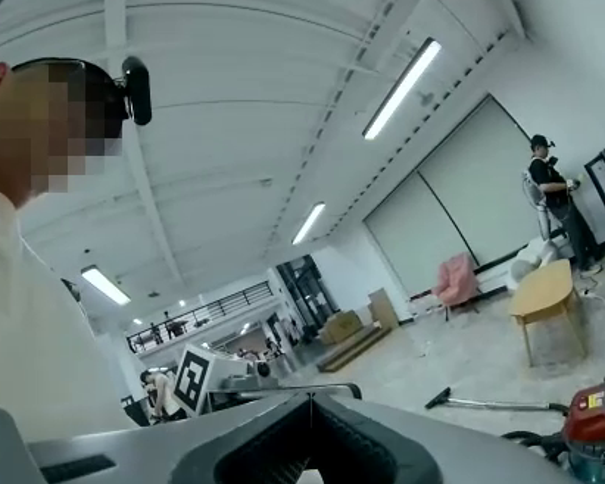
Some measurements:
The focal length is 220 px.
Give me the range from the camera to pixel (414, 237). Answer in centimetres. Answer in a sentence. Pixel (414, 237) appears at a camera distance of 422.3 centimetres.
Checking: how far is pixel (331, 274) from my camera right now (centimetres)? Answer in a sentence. Pixel (331, 274) lies at roughly 644.6 centimetres from the camera.
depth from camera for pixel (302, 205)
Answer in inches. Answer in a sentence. Along the camera's viewing axis, pixel (302, 205) is 145.8 inches out.
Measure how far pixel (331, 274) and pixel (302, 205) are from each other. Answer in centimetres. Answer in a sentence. The estimated distance from pixel (302, 205) to pixel (331, 274) is 326.7 centimetres.
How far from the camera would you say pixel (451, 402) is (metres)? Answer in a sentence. The distance from the camera to pixel (451, 402) is 1.210 metres.
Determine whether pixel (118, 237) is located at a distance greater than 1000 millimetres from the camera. yes
